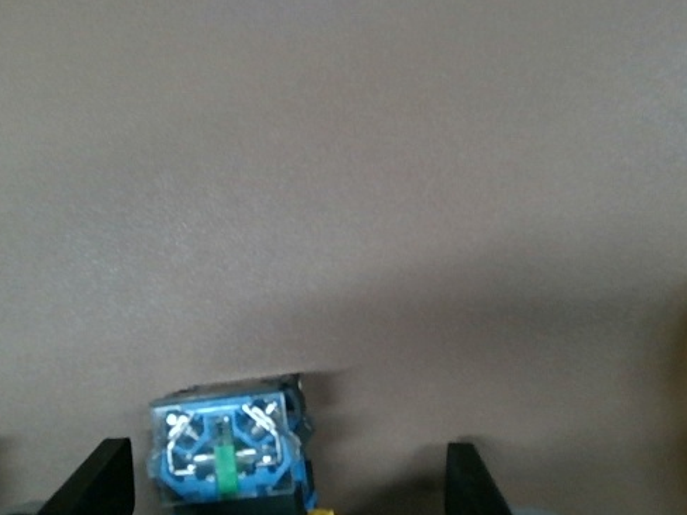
Comparing the point at (62, 352) with the blue contact block at pixel (224, 460), the nearer to the camera is the blue contact block at pixel (224, 460).
In the real scene, the point at (658, 472) and the blue contact block at pixel (224, 460) are separated by 11.3 cm, point to point.
In camera coordinates, the point at (658, 472) has a depth of 14.4 cm.
